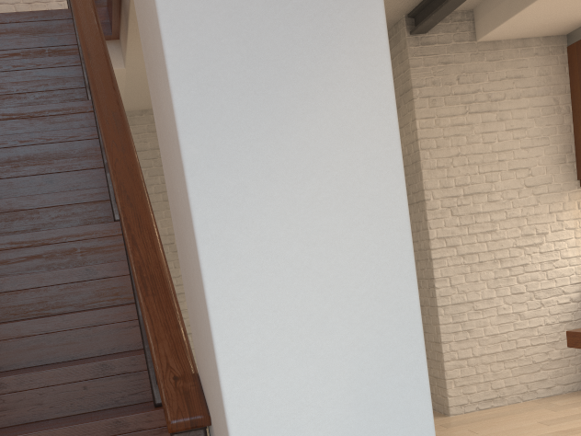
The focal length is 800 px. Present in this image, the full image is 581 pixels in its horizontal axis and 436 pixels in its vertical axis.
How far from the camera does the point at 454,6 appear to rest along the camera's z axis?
19.1ft

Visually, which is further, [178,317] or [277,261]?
[178,317]

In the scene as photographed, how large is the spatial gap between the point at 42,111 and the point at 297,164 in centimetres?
350

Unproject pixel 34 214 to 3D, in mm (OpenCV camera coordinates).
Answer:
(-1235, -4, 4054)

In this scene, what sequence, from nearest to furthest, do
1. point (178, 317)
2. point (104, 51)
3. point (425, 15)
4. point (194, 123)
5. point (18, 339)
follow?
point (194, 123), point (178, 317), point (18, 339), point (104, 51), point (425, 15)

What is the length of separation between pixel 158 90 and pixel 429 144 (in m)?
4.72

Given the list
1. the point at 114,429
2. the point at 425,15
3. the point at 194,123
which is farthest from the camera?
the point at 425,15

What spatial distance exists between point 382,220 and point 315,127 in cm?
23

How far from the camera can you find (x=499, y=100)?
21.4ft

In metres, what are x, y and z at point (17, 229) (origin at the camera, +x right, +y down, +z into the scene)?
(-1.32, 0.07, 4.03)

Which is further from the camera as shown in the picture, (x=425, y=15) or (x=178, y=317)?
(x=425, y=15)

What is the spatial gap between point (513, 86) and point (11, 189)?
396 cm

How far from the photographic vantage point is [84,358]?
3317 mm

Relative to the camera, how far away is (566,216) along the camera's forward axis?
6.57 metres

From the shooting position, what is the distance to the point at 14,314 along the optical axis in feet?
11.5

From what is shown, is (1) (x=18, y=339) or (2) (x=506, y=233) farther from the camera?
(2) (x=506, y=233)

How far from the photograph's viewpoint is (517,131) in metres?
6.52

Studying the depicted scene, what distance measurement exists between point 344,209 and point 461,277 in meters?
4.83

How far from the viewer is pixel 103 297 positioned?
3.60 metres

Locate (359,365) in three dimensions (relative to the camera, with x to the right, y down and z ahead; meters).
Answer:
(0.14, 0.30, 1.66)

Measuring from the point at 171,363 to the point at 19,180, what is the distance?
100 inches

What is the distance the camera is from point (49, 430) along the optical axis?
2786 mm

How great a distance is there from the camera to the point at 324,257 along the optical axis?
1.66 m
